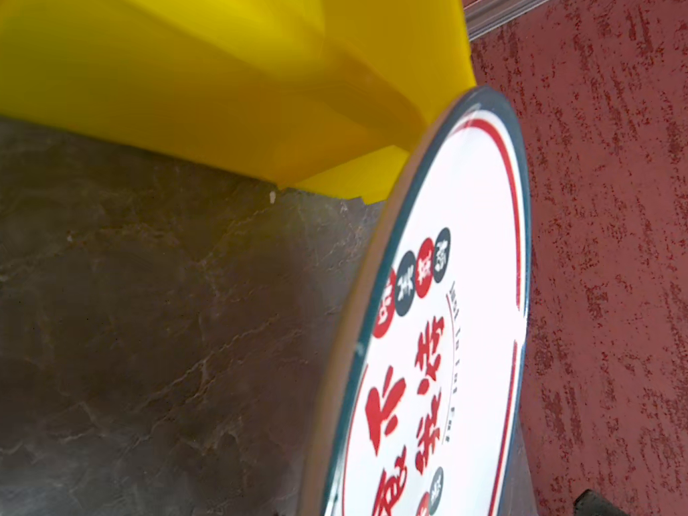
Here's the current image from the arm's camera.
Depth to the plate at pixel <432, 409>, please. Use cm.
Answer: The plate at pixel <432, 409> sits about 17.6 centimetres away.
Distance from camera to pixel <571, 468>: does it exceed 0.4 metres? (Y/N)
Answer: Y
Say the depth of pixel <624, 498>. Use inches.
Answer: Roughly 24.9 inches.
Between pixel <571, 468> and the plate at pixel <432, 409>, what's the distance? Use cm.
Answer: Looks like 60.6 centimetres.
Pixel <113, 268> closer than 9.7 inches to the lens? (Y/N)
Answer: Y
